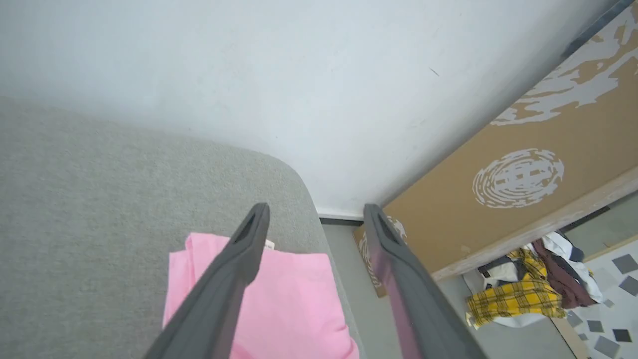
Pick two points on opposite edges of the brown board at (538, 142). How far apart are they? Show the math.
True size ≈ 21.9 cm
Edges: (509, 106), (582, 195)
Apparent size = √((582 - 509)² + (195 - 106)²) = 115 px
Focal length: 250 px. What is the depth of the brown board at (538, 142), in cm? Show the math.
Distance = focal length × true size / apparent size = 250 × 21.9 / 115 = 47.6 cm
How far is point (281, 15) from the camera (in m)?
0.34
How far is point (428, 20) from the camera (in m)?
0.40
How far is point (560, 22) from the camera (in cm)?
46.1
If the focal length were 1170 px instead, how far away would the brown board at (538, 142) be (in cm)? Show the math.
Distance = focal length × true size / apparent size = 1170 × 21.9 / 115 = 222.8 cm
